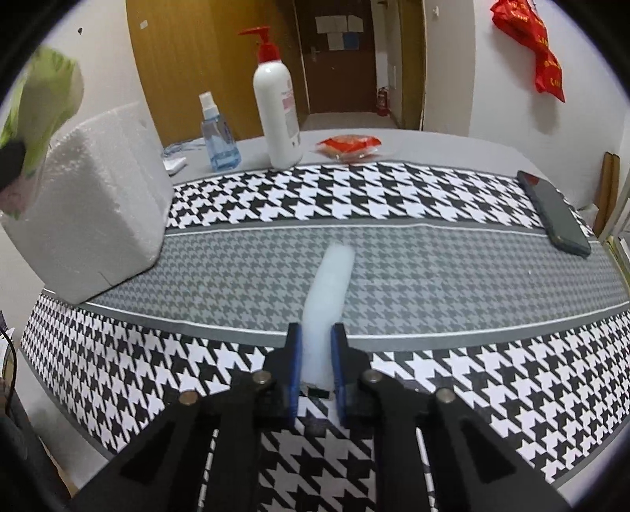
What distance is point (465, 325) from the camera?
135mm

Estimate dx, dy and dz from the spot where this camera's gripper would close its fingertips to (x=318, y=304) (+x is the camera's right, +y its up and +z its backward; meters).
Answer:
(0.001, 0.015, -0.012)

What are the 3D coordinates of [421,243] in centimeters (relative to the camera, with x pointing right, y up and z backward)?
(8.8, 2.0, -18.7)

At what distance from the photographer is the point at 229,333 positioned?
0.154 meters

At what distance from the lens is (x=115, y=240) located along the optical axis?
0.166 meters

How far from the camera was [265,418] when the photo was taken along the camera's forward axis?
63 mm

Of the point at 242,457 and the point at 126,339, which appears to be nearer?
the point at 242,457

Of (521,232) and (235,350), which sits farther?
(521,232)

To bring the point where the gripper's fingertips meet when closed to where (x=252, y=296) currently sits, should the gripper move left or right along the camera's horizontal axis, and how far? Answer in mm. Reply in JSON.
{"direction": "left", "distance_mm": 48}

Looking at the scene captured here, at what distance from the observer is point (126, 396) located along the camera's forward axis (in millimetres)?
121

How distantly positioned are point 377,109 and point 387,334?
147.66 inches

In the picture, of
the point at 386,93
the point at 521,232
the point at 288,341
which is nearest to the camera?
the point at 288,341

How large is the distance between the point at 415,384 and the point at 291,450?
0.256ft

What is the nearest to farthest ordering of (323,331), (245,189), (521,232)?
(323,331) → (521,232) → (245,189)

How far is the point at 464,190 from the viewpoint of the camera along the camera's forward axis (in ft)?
0.773

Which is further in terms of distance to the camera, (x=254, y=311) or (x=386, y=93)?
(x=386, y=93)

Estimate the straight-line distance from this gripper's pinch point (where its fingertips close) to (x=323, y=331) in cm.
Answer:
0.5

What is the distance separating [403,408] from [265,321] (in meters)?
0.114

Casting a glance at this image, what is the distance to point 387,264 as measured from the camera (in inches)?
6.98

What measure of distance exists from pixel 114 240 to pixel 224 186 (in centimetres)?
16.6

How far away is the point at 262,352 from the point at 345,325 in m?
0.055

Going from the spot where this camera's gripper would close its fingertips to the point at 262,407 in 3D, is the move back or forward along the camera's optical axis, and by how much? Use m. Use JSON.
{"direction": "back", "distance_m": 0.063}

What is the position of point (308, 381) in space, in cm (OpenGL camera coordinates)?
(-0.4, -6.0, -11.7)

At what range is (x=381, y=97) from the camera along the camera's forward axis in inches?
107.93

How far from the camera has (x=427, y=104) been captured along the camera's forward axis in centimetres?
142.6

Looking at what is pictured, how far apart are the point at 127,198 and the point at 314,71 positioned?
12.447ft

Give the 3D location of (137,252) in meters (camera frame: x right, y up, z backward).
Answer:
(-0.172, 0.015, -0.186)
